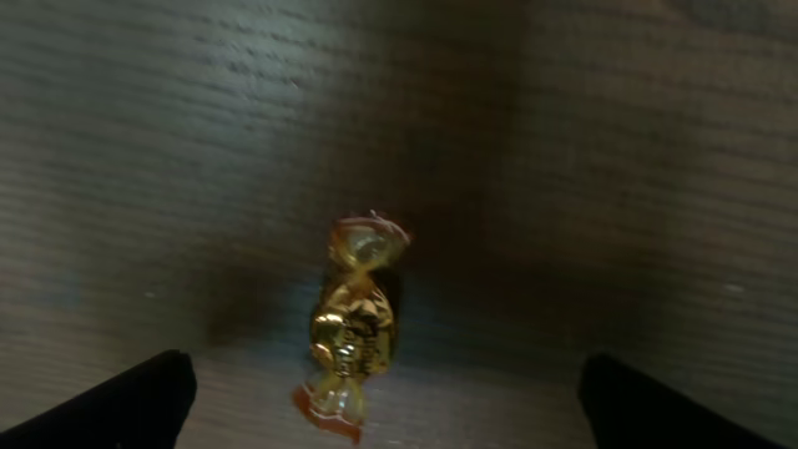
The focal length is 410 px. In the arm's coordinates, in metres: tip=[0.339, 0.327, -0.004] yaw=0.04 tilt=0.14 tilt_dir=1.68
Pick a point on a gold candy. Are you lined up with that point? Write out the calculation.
Gold candy: at (352, 327)
Where the gripper would land: (398, 329)
Error right in the image ≈ -0.011 m
Error up in the image ≈ 0.011 m
Image right, in the arm's axes = (cos(yaw), sin(yaw)) = (cos(0.04), sin(0.04)) = (0.999, 0.040)
Image up, in the arm's axes = (-sin(yaw), cos(yaw)) = (-0.040, 0.999)
Move = error right × image right + error up × image up = -0.011 × (0.999, 0.040) + 0.011 × (-0.040, 0.999) = (-0.011, 0.011) m
Goal = tip + move = (0.339, 0.327) + (-0.011, 0.011) = (0.328, 0.338) m
Length of the move = √((-0.011)² + 0.011²) = 0.016 m
Lined up (within 0.02 m)? 0.016 < 0.02, so yes
